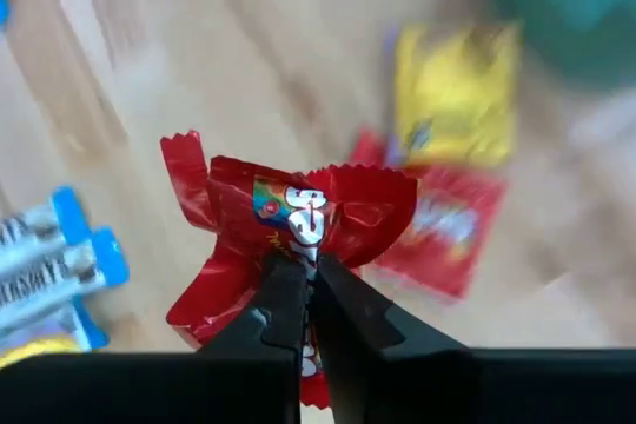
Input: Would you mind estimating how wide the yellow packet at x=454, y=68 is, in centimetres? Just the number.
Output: 6.8
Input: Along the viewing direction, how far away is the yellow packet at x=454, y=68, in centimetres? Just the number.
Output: 20.3
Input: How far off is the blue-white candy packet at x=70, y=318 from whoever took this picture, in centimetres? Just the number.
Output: 21.5
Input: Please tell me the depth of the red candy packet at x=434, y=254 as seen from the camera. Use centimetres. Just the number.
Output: 20.6
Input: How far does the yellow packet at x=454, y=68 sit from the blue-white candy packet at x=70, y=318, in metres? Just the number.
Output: 0.251
